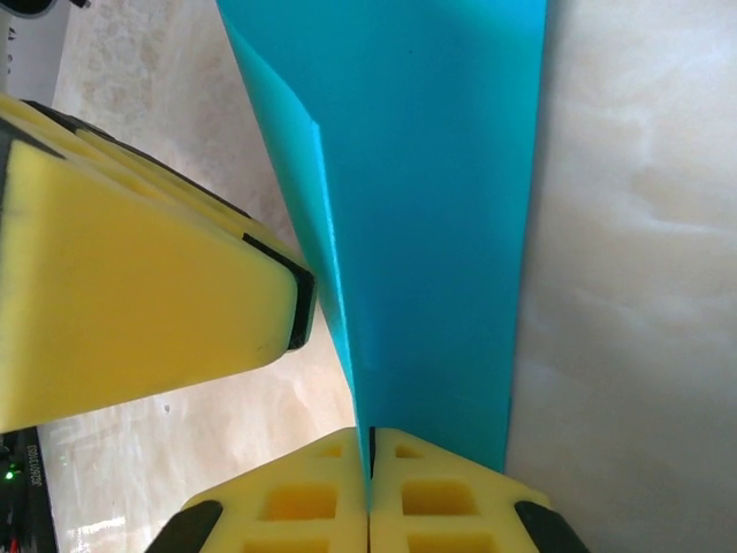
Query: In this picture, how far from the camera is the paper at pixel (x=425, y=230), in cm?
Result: From where the picture was taken, the paper at pixel (x=425, y=230) is about 9.1 centimeters away.
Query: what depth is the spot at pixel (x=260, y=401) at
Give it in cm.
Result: The camera is separated from the spot at pixel (x=260, y=401) by 14.0 centimeters.
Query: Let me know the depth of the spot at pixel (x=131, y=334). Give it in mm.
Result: Along the camera's viewing axis, the spot at pixel (x=131, y=334) is 58 millimeters out.
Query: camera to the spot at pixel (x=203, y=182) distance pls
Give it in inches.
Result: The spot at pixel (x=203, y=182) has a depth from the camera of 7.2 inches.
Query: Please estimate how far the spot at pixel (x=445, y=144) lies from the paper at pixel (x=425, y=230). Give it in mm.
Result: The segment joining the spot at pixel (x=445, y=144) and the paper at pixel (x=425, y=230) has a length of 18 millimeters.
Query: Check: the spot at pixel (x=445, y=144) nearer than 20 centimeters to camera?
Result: Yes.
